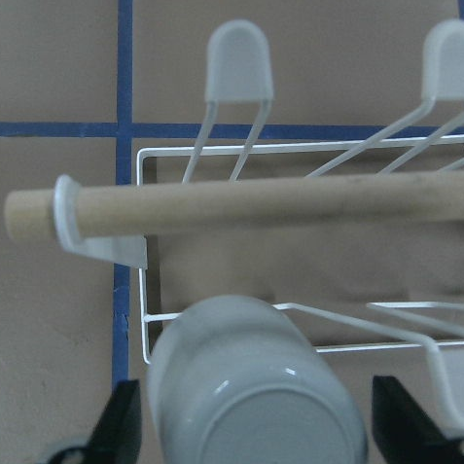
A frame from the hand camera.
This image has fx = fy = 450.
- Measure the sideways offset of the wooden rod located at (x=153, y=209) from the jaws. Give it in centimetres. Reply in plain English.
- Should be 3 centimeters left.
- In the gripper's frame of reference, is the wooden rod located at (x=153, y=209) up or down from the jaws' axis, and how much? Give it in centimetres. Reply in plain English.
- The wooden rod located at (x=153, y=209) is 7 centimeters up.
